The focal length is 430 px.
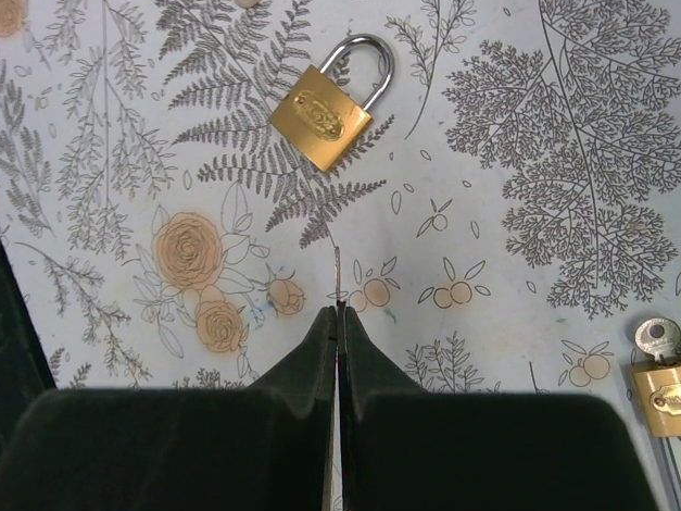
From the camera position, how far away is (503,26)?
17.3 centimetres

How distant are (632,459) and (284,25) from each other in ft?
0.691

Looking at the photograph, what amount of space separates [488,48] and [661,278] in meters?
0.114

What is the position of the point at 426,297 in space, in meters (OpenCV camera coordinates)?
(0.038, 0.018, 0.187)

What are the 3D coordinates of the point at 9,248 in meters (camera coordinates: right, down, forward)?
(-0.194, -0.004, 0.248)

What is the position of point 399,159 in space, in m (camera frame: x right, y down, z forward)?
(0.026, -0.042, 0.187)

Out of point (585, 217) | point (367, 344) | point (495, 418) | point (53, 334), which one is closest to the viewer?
point (495, 418)

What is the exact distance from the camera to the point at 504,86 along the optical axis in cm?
17.4

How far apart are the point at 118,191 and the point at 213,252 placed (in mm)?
64

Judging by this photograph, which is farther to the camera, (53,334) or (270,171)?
(53,334)

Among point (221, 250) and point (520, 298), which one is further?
point (221, 250)

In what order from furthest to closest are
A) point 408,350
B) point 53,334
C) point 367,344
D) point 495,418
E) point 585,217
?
point 53,334, point 408,350, point 585,217, point 367,344, point 495,418

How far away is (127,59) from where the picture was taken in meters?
0.220

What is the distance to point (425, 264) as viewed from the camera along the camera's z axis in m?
0.186

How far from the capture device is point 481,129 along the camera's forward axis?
17.7cm

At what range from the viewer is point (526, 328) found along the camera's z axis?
177 mm

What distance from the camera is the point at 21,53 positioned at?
23.7 cm

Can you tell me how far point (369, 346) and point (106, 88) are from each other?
20.8 centimetres

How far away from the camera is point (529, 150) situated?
0.567 ft

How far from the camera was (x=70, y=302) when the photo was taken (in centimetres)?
23.8

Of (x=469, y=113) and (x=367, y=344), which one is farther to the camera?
(x=469, y=113)

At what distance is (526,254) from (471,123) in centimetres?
5.9

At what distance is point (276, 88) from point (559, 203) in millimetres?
134
